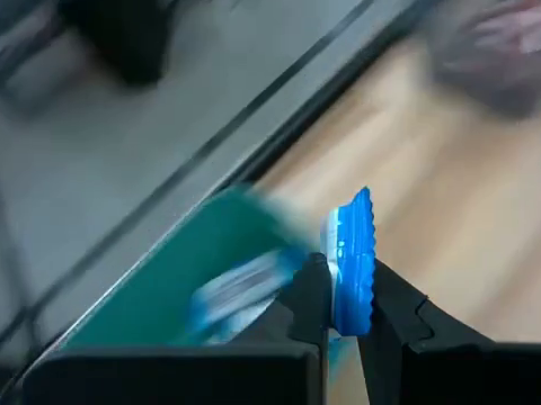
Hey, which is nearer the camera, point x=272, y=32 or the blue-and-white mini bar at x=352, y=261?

The blue-and-white mini bar at x=352, y=261.

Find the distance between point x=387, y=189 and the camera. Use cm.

Roughly 31.6 centimetres.

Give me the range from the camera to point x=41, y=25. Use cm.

Roughly 257.3 centimetres.

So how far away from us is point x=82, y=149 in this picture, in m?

Roughly 2.135 metres.

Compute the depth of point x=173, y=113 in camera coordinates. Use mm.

Roughly 1996 millimetres.

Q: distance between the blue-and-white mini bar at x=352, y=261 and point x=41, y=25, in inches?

Roughly 124.2 inches.

